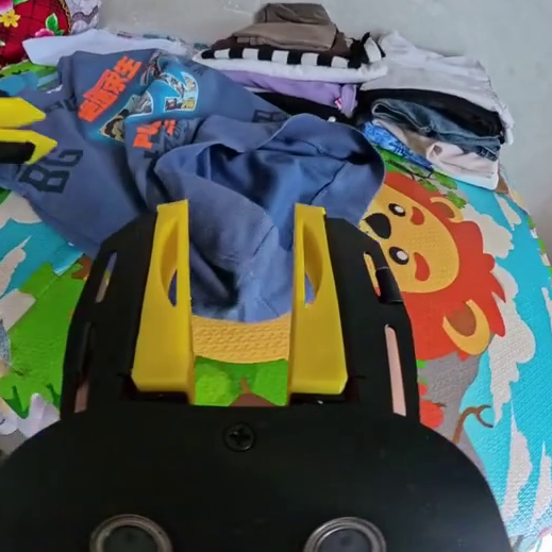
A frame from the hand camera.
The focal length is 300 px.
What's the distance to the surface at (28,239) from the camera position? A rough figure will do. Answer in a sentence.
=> The estimated depth of the surface at (28,239) from the camera is 0.24 meters.
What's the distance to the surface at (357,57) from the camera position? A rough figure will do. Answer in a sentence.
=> The estimated depth of the surface at (357,57) from the camera is 0.44 meters.
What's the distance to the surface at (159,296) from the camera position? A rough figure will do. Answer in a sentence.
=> The estimated depth of the surface at (159,296) from the camera is 0.08 meters.
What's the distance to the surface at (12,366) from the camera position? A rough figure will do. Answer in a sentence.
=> The estimated depth of the surface at (12,366) from the camera is 0.17 meters.
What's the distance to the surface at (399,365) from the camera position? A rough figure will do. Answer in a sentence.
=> The estimated depth of the surface at (399,365) from the camera is 0.07 meters.
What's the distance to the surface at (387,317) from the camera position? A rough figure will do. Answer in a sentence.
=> The estimated depth of the surface at (387,317) from the camera is 0.08 meters.
